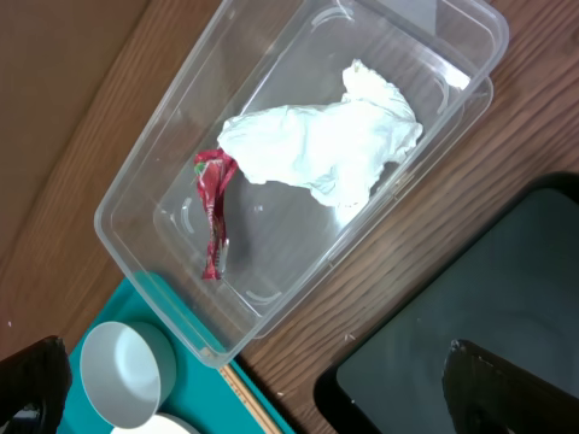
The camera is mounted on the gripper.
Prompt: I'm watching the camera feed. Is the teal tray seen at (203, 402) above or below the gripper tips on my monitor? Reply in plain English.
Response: In the 2D image, the teal tray seen at (203, 402) is below the gripper tips.

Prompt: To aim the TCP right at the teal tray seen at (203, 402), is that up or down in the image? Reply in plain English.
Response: The answer is down.

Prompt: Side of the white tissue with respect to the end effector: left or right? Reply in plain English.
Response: The white tissue? right.

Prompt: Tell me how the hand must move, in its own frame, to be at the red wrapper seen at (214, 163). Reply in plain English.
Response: Move the gripper 4.3 centimetres to the left, 4.6 centimetres down and 31.2 centimetres forward.

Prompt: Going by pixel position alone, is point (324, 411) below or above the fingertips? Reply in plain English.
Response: In the shot, point (324, 411) is below the fingertips.

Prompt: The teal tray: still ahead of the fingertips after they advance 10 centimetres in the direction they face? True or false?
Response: true

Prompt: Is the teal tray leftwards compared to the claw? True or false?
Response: true

